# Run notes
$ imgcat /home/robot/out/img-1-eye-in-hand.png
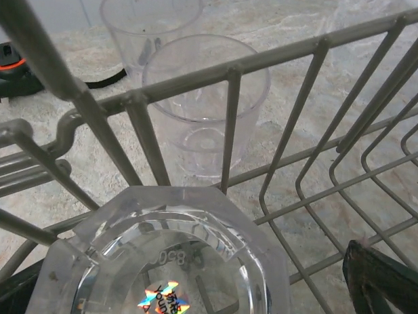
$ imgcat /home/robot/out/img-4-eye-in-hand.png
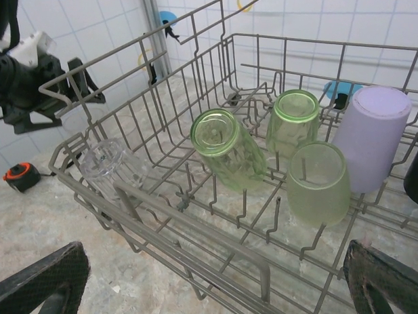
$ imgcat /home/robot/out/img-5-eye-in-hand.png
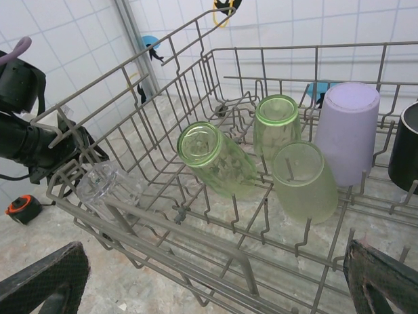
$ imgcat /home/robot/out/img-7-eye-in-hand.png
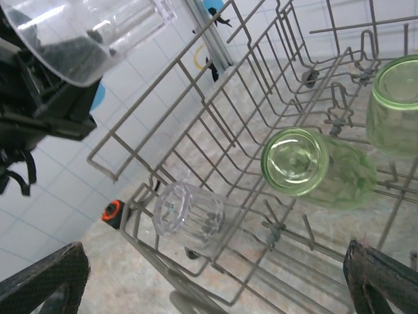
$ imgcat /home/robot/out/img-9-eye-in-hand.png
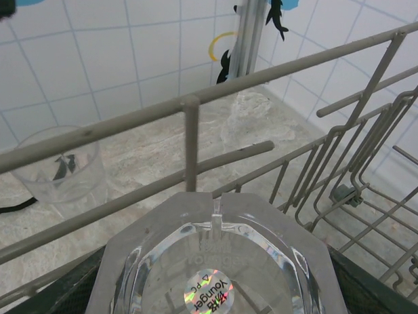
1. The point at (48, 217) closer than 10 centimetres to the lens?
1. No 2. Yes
1.
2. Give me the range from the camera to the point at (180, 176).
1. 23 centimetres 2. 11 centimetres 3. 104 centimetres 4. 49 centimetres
2.
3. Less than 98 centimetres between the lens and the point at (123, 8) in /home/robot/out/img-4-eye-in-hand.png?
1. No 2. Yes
2.
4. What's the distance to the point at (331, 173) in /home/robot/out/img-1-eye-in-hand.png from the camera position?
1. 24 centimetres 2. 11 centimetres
1.
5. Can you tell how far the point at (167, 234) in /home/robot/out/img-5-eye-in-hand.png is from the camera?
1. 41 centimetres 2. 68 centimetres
1.
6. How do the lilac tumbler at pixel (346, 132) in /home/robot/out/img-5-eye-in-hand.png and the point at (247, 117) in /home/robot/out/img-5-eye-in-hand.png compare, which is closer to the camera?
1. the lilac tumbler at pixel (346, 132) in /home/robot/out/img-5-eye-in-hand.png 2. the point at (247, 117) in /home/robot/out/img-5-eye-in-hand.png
1.
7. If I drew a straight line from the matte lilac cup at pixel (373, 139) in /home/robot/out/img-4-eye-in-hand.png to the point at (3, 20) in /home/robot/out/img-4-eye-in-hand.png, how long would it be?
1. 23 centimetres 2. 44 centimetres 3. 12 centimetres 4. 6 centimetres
2.
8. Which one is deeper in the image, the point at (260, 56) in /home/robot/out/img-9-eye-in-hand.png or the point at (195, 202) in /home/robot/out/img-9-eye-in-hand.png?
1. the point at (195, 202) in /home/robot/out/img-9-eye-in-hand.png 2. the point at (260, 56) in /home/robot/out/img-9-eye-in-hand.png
2.
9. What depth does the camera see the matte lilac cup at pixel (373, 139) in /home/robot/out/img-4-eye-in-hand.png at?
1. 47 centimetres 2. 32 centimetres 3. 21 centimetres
2.
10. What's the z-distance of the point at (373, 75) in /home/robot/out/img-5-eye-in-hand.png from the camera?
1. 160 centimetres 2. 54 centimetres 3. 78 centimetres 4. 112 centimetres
2.
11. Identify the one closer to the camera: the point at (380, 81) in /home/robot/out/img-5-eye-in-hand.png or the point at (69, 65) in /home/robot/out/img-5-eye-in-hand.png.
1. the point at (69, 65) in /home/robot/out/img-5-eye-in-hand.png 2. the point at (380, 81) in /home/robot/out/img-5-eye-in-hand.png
2.
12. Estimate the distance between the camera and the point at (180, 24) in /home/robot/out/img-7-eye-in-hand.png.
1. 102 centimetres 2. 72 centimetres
2.
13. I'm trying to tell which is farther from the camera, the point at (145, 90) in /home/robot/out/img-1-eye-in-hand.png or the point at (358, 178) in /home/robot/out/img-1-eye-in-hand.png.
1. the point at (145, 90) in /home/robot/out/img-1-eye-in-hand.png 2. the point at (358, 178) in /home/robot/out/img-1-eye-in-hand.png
2.
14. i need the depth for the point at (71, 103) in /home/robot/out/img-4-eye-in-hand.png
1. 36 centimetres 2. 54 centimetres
1.
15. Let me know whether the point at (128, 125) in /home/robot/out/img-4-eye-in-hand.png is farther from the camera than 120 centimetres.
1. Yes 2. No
2.
